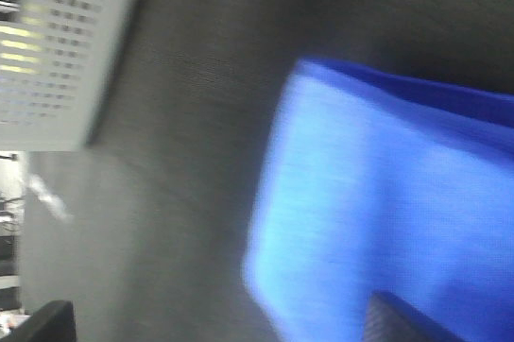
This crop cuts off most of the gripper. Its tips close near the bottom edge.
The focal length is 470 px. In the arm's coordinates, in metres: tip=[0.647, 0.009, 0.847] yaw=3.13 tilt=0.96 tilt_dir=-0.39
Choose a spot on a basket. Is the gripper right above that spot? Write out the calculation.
Basket: pixel (17, 64)
Going straight down, the gripper lands at: (424, 280)
Offset right in the picture ≈ -0.265 m
Offset up in the picture ≈ 0.120 m
Picture right, in the arm's axes = (cos(yaw), sin(yaw)) = (cos(3.13), sin(3.13)) = (-1.000, 0.012)
Picture up, in the arm's axes = (-sin(yaw), cos(yaw)) = (-0.012, -1.000)
Move = offset right × picture right + offset up × picture up = -0.265 × (-1.000, 0.012) + 0.120 × (-0.012, -1.000) = (0.264, -0.123) m
Goal = tip + move = (0.647, 0.009) + (0.264, -0.123) = (0.911, -0.114) m
Length of the move = √(0.264² + (-0.123)²) = 0.291 m
Lined up (within 0.02 m)? 0.291 ≥ 0.02, so no
